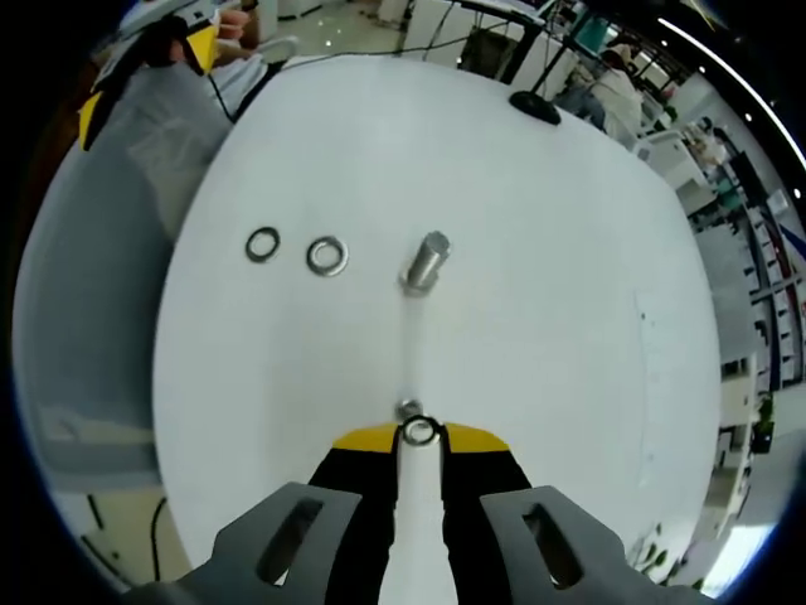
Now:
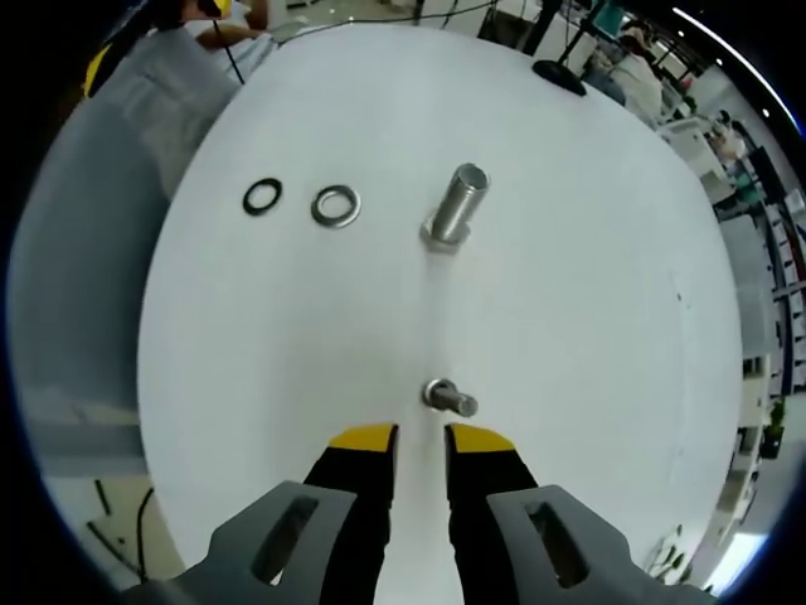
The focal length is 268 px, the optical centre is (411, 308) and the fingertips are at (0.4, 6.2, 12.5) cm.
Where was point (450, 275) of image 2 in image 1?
[423, 314]
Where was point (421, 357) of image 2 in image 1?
[398, 384]
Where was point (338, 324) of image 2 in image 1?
[330, 358]
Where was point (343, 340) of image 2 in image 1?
[334, 371]
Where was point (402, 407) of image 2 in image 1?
[383, 423]
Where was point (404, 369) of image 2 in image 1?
[383, 394]
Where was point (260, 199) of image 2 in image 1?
[261, 247]
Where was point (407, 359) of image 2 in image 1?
[386, 386]
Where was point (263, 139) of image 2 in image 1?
[258, 184]
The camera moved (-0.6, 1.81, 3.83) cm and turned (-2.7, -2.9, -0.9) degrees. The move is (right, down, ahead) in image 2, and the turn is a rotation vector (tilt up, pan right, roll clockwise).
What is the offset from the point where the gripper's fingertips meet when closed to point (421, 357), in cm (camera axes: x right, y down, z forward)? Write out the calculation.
Same point in image 1: (398, 384)
Lens distortion: too large to triangulate
Depth ≈ 16.4 cm
Right of the camera = (x - centre x) * depth / focal length = (421 - 411) * 16.4 / 268 = 0.6 cm
Down from the camera = (y - centre y) * depth / focal length = (357 - 308) * 16.4 / 268 = 3.0 cm
Offset = (right, down, depth) - fingertips = (0.6, 3.0, 16.4) - (0.4, 6.2, 12.5) = (0.2, -3.2, 3.9) cm
Between the fingers? no
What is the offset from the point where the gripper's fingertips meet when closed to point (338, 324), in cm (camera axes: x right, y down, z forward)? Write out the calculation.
Same point in image 1: (330, 358)
Lens distortion: too large to triangulate
Depth ≈ 16.1 cm
Right of the camera ≈ -4.6 cm
Down from the camera ≈ 1.0 cm
Offset = (right, down, depth) - fingertips = (-4.6, 1.0, 16.1) - (0.4, 6.2, 12.5) = (-5.0, -5.2, 3.6) cm
Between the fingers? no
